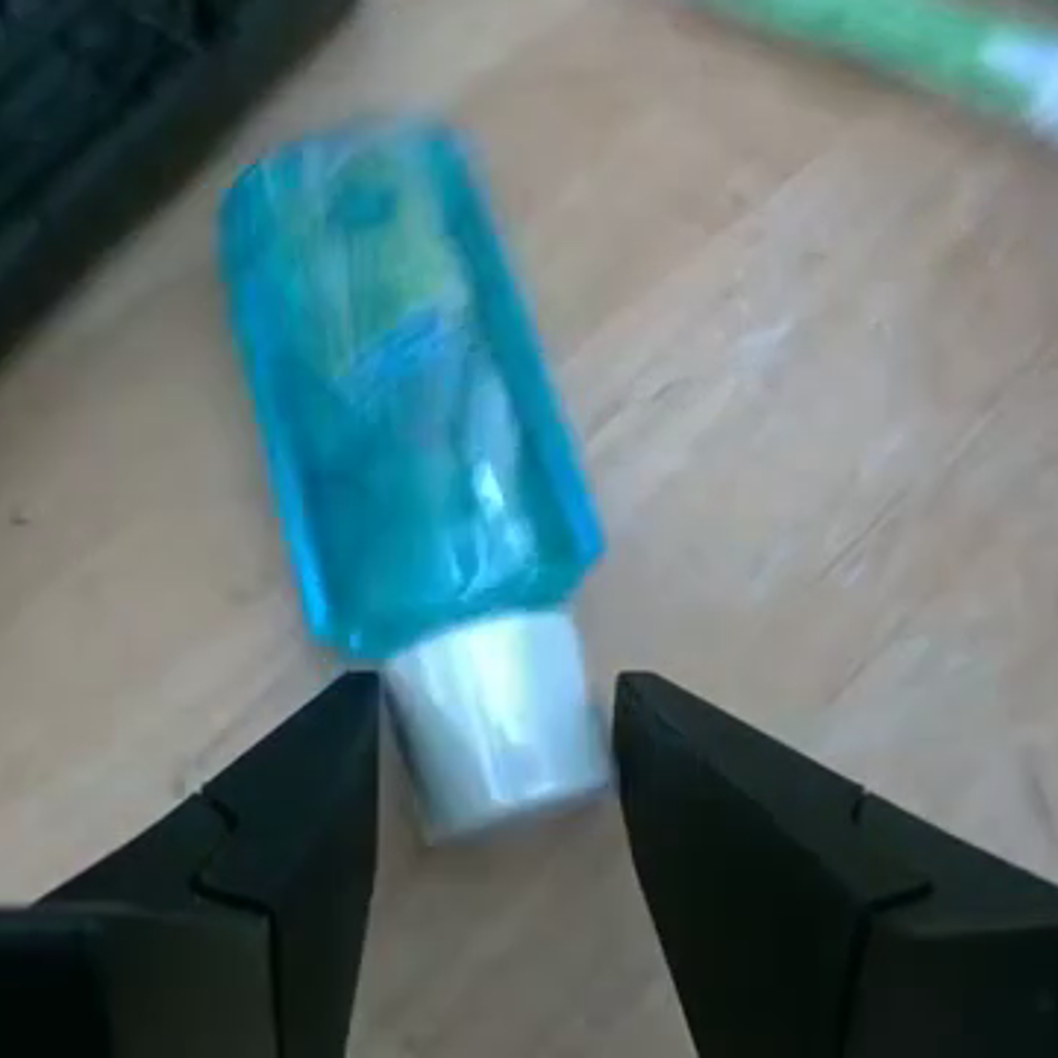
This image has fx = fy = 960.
Q1. What's the grasp width for the cap?
[A] 2.1 centimetres [B] 1.1 centimetres
A1. [A]

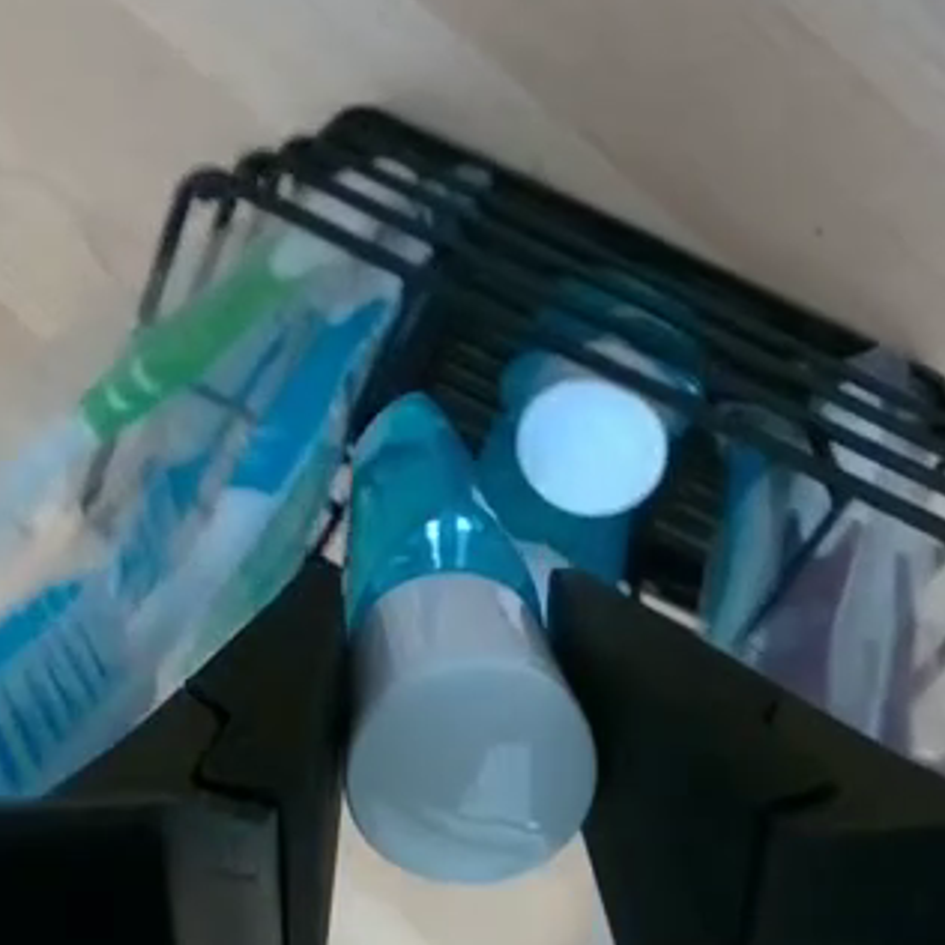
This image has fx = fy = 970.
Q2. What's the grasp width for the white cap at (596,444)?
[A] 2.3 centimetres [B] 4.1 centimetres
A2. [A]

